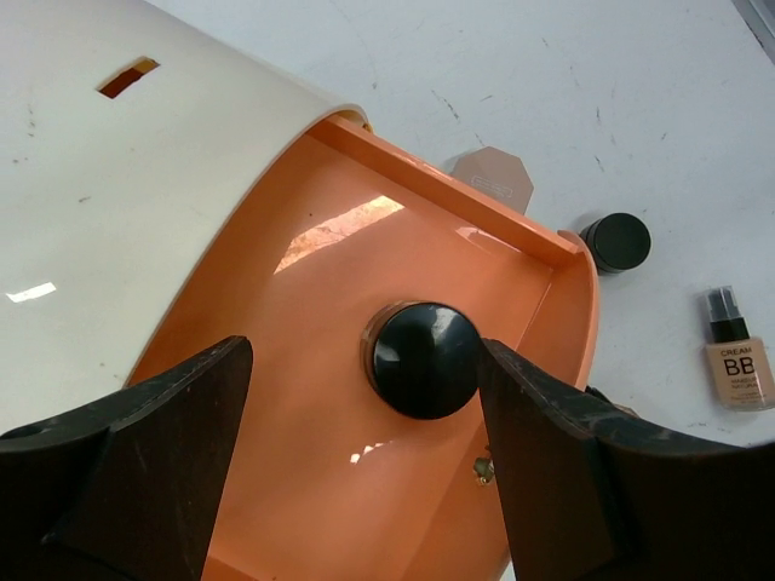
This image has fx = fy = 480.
side offset from the jaws to the black jar ... Right: 2.3 centimetres
end effector tip to the orange drawer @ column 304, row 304 distance ... 6.7 centimetres
the black jar forward distance from tips along the approach axis ... 1.4 centimetres
